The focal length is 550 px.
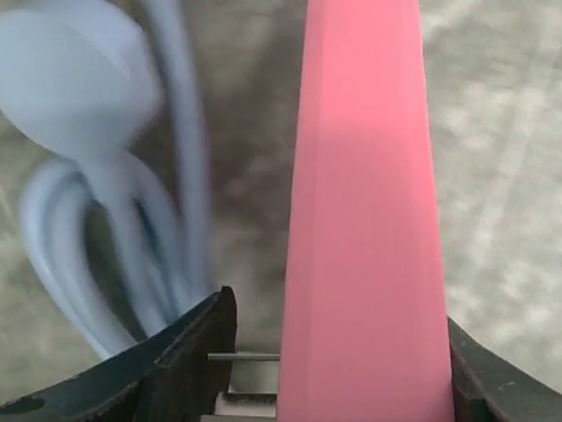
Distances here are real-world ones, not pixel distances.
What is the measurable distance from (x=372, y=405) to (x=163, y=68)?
0.385 feet

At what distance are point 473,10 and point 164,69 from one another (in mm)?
130

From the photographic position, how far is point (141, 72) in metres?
0.132

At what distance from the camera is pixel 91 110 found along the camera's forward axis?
131 millimetres

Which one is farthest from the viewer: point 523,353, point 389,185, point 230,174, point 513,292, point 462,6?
point 523,353

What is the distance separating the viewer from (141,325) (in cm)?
17.9

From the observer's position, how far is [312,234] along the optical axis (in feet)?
0.350

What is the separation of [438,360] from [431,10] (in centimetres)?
15.7

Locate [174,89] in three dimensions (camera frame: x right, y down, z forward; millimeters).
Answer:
(-29, -33, 159)

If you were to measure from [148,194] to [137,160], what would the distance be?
1.1 centimetres

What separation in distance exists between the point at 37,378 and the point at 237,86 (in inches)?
4.48

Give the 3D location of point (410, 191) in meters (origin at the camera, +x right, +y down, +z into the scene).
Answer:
(0.027, -0.004, 0.112)

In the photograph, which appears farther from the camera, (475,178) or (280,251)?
(475,178)

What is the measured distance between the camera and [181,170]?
0.165 metres

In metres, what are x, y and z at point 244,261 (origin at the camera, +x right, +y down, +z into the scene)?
(-0.013, 0.019, 0.205)

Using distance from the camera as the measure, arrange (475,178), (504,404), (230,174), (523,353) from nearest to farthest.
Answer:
(504,404), (230,174), (475,178), (523,353)

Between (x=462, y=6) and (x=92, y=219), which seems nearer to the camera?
(x=92, y=219)

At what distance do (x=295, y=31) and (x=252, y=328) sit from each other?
111 millimetres

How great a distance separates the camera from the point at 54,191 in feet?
0.488

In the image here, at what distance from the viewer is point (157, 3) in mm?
152

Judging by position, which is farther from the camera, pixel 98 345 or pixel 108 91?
pixel 98 345

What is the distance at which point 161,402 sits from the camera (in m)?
0.090

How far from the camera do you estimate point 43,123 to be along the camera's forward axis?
137 millimetres
